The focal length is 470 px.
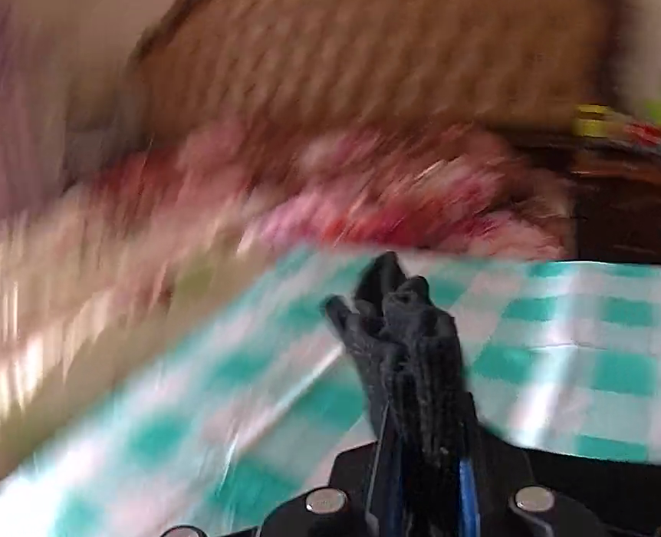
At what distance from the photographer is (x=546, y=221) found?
0.992 meters

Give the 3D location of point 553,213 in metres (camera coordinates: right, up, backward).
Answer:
(0.523, 0.137, -1.035)

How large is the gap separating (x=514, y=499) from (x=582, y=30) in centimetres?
147.3

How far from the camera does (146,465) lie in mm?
314

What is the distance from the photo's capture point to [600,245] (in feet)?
3.361

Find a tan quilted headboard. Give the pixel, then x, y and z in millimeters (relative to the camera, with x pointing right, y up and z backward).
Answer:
(375, 34), at (119, 793, -1474)

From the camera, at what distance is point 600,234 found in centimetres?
101.5

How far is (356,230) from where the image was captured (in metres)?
0.783

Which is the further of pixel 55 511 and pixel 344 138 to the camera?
pixel 344 138

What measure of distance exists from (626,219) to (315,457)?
0.994 metres

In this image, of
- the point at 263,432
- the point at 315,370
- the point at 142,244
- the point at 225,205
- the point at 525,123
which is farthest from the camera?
the point at 525,123

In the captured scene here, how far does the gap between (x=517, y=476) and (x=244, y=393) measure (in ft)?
1.072

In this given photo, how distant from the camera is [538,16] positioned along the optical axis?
46.65 inches

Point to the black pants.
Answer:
(412, 357)

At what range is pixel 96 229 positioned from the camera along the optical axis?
1001 mm

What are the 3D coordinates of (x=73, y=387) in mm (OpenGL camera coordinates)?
(-320, -133, -503)

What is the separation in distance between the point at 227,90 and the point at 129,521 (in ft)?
6.098

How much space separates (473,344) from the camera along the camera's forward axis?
1.388 ft

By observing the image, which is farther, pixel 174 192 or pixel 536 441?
pixel 174 192
